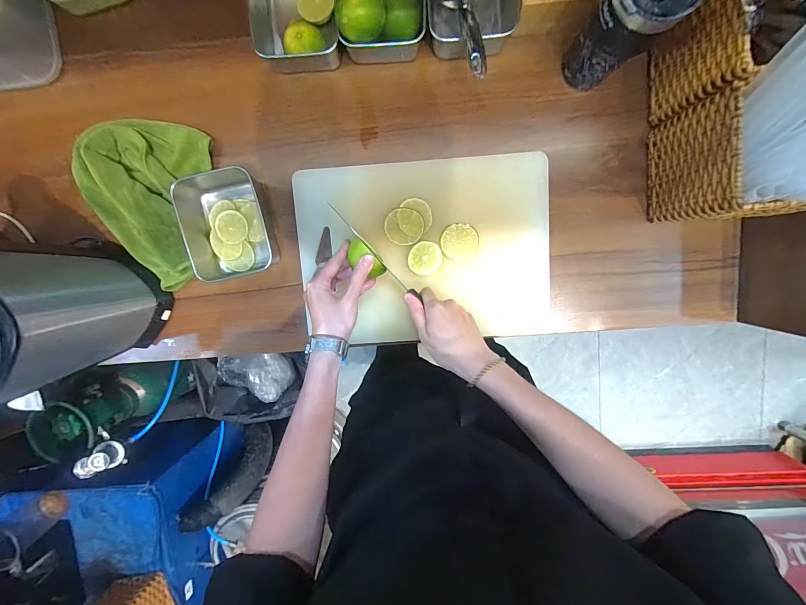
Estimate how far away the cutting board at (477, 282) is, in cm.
49.0
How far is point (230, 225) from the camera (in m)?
0.449
